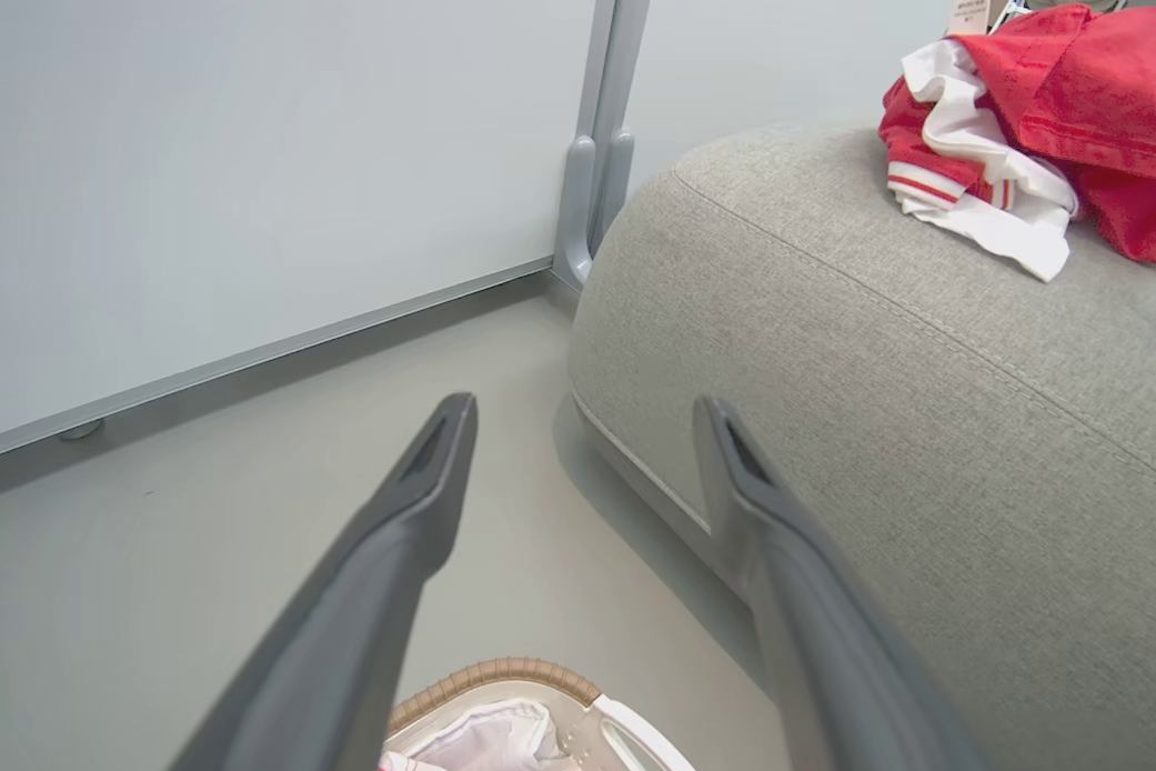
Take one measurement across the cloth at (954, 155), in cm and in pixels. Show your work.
Actual size ≈ 14.9 cm
Edge pixels: (898, 82), (1049, 279)
Size in pixels = √((1049 − 898)² + (279 − 82)²) = 248 px
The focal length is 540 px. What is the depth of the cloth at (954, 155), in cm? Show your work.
Depth = focal length × actual size / size in pixels = 540 × 14.9 / 248 = 32.4 cm
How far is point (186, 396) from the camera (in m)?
0.57
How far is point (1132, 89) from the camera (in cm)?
27.3
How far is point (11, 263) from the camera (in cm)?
35.7
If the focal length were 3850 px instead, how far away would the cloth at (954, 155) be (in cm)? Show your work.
Depth = focal length × actual size / size in pixels = 3850 × 14.9 / 248 = 231.3 cm
